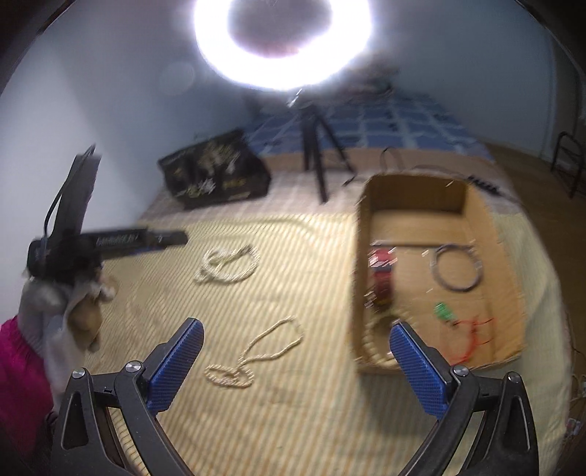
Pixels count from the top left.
Query: Estimate how far from the lens point (326, 218) is.
Result: 0.357 metres
Query: Is the gap between the camera and point (265, 227) smaller than 0.2 metres?
Result: no
Query: Point (391, 190) is less than 0.5 metres from camera, true?
Result: yes
Query: depth from camera for point (393, 245)
Result: 0.284 metres
Query: Say the depth of point (337, 179).
Result: 0.436 metres
Query: Is point (357, 358) less than 0.1 metres away from where the picture was taken?
Result: no
Query: I want to know how far point (230, 241) is from the camera.
Result: 0.380 metres
Query: How far is it from point (337, 179) over to point (357, 358)?
Result: 0.367 metres
